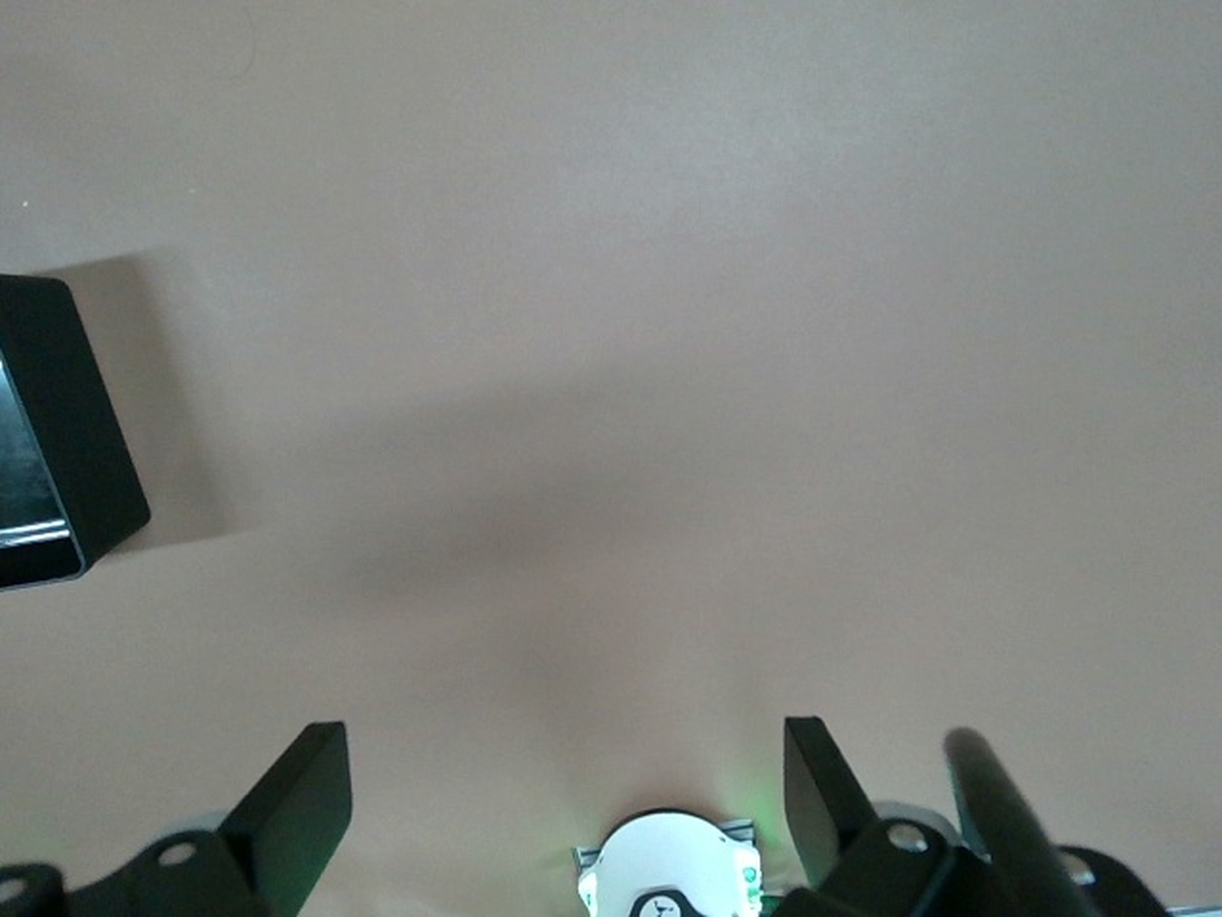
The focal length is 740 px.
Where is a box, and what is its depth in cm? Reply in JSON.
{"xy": [58, 440], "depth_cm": 54.9}
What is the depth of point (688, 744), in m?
0.72
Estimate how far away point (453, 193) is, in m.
0.59
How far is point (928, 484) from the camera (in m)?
0.64
